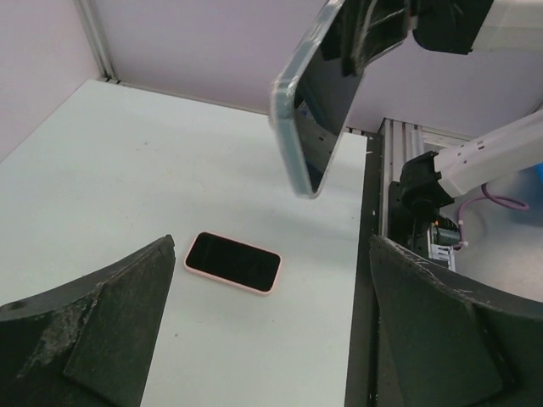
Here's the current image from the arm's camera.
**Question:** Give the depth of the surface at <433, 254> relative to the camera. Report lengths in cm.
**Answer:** 58.0cm.

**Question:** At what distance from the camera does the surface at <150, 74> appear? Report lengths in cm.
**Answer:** 84.0cm.

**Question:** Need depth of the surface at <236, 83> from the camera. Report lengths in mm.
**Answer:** 805mm.

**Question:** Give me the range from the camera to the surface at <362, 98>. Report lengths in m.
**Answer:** 0.771m.

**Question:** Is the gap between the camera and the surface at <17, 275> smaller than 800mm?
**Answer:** Yes.

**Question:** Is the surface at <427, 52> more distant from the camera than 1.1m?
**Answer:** No.

